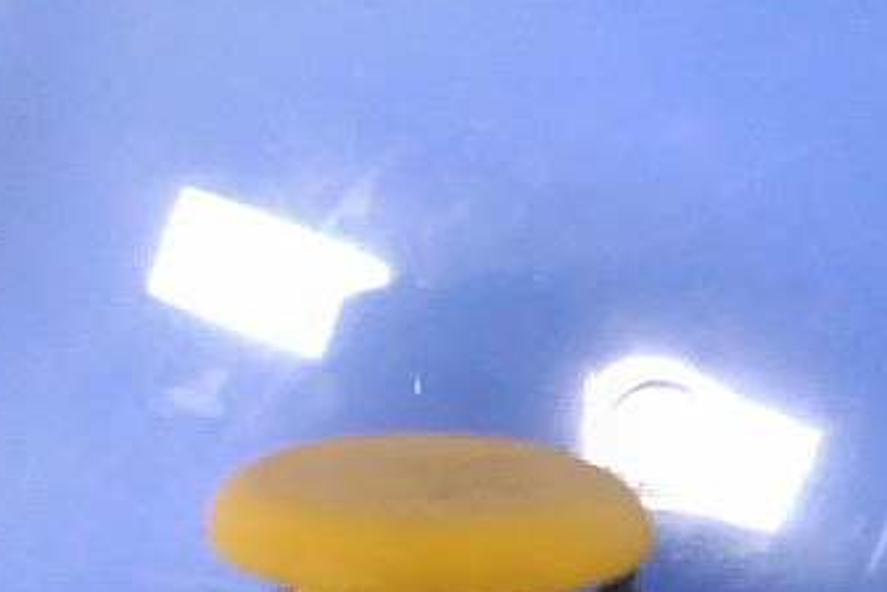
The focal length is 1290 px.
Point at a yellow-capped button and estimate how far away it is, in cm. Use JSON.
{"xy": [418, 545], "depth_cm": 11.1}
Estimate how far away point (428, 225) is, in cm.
18.2
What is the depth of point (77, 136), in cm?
18.4
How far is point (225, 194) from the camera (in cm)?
18.3
